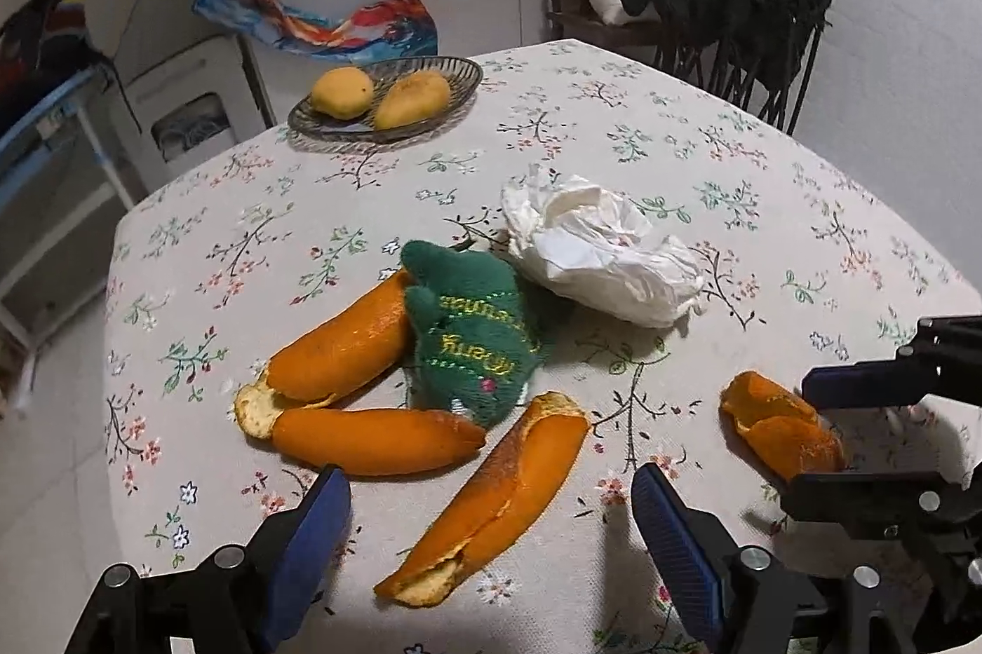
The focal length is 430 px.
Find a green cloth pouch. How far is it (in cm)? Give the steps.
Pixel: (471, 336)
Endpoints: (412, 337), (539, 332)
Size in pixels = sqrt((539 - 412)^2 + (337 - 332)^2) = 127 px
Actual size ≈ 4.3 cm
Depth = focal length * actual size / size in pixels = 430 * 4.3 / 127 = 14.6 cm
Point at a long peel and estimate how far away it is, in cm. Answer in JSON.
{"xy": [527, 462], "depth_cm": 11.8}
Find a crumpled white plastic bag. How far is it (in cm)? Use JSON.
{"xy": [604, 251], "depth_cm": 12.3}
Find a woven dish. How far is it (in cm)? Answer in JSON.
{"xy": [463, 73], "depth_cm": 29.9}
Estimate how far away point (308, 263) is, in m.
0.198
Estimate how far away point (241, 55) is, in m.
0.728
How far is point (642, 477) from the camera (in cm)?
10.8
